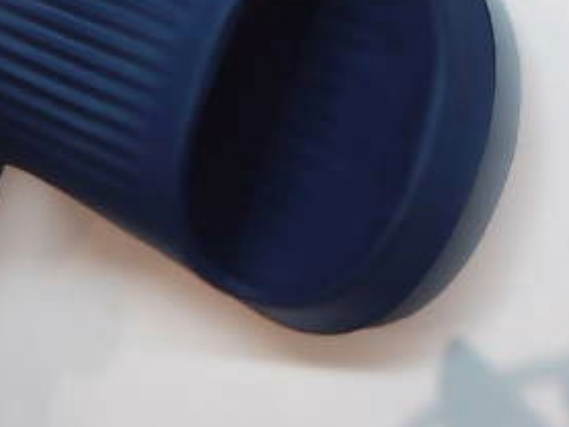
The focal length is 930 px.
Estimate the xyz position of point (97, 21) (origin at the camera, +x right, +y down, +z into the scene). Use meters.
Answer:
(-0.045, -0.046, 0.220)

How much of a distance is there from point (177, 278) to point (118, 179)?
0.06 m

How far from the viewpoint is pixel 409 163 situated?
19.9cm

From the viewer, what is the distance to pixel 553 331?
0.671ft

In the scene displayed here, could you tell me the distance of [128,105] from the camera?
217 millimetres

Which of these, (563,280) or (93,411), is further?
(93,411)

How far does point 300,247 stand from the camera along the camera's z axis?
0.712 ft

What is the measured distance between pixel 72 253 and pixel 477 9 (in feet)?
0.53

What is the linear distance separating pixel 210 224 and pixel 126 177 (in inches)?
0.97

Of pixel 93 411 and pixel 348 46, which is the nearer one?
pixel 348 46

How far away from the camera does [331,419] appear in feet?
0.77

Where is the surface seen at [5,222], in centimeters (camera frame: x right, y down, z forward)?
(-10.2, 0.4, 33.6)

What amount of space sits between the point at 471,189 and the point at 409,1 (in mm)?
44

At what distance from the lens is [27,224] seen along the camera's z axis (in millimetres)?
327

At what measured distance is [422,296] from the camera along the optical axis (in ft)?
0.74

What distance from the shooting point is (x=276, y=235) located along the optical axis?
22.3 cm

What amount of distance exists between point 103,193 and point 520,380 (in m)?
0.10

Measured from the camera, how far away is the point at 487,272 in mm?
216

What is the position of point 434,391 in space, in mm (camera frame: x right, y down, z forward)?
(33, 40, 219)
